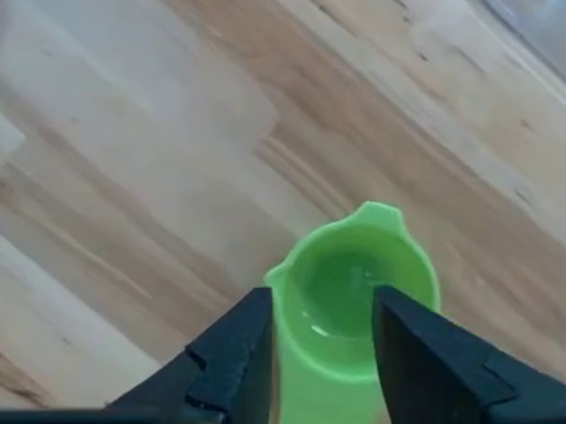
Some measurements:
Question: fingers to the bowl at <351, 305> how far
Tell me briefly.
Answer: Something like 12.1 cm.

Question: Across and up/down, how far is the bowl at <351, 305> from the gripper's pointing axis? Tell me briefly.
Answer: It's 2.2 cm to the right and 5.9 cm down.

